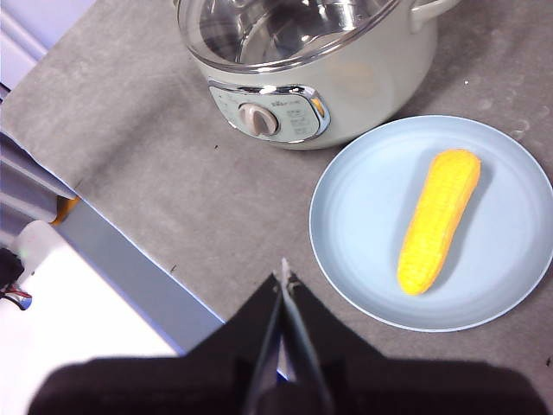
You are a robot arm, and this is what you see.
Now find how far the sage-green steamer located at [363, 77] is from the yellow corn located at [439, 219]. Measure in cm. Number only.
13.3

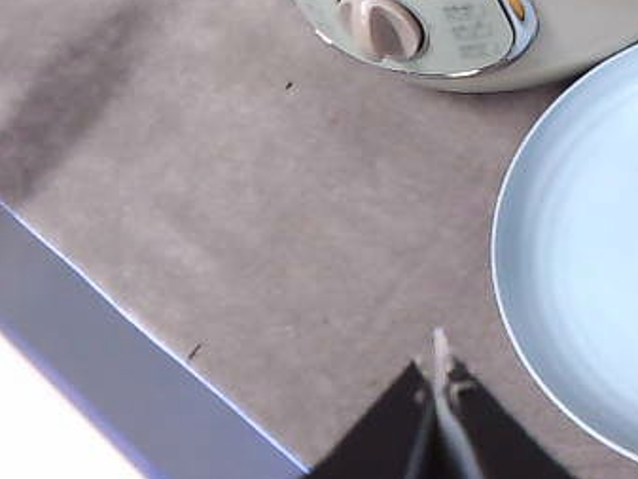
Now find how far the surface at [635, 245] is from the surface at [252, 381]. Measure in cm. Number only.
18.9

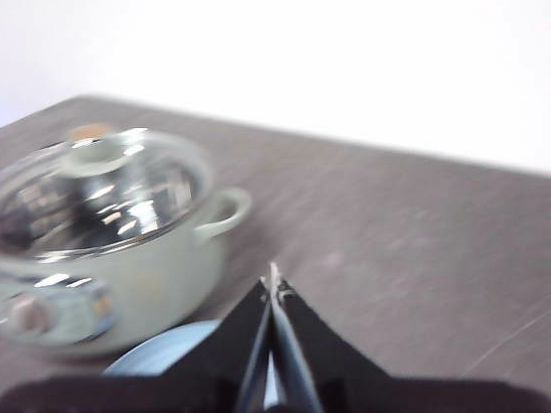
Now find how far the surface at [33, 13] is from the plate located at [160, 353]. Measure in cm. Number only.
91.4

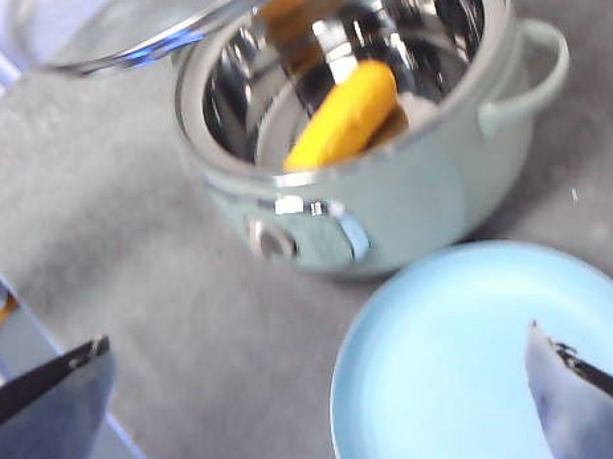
Now find how far the plate located at [494, 385] is from the surface at [238, 42]. Measure in cm. Number only.
31.5

